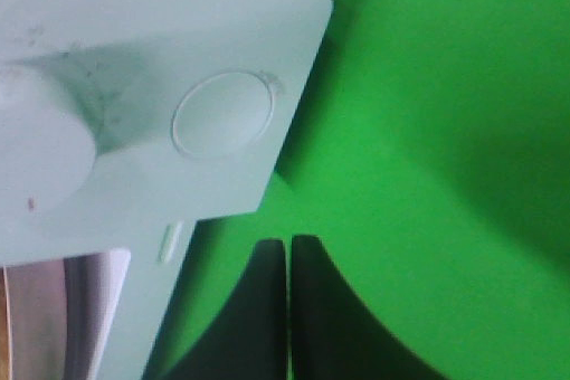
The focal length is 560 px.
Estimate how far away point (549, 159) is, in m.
0.13
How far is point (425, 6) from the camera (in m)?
0.16
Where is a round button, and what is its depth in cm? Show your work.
Location: (224, 113)
Endpoints: (175, 146), (267, 85)
Apparent size = √((267 − 175)² + (146 − 85)²) = 110 px
Physical size ≈ 3.3 cm
Distance from the camera = focal length × physical size / apparent size = 560 × 3.3 / 110 = 16.8 cm
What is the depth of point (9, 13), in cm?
12.3
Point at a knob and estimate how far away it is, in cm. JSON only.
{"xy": [7, 149], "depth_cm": 12.5}
